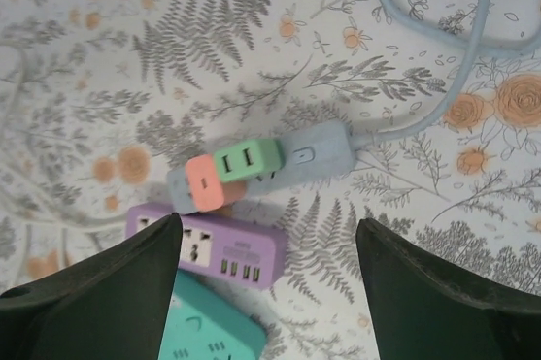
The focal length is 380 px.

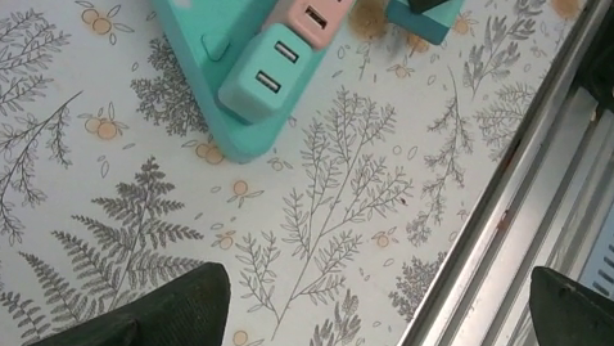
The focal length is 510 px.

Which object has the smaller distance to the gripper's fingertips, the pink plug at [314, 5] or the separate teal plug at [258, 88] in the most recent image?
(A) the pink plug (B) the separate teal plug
B
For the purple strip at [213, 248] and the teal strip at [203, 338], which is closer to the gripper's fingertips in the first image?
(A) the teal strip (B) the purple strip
B
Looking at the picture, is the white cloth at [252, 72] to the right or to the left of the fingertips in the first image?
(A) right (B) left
B
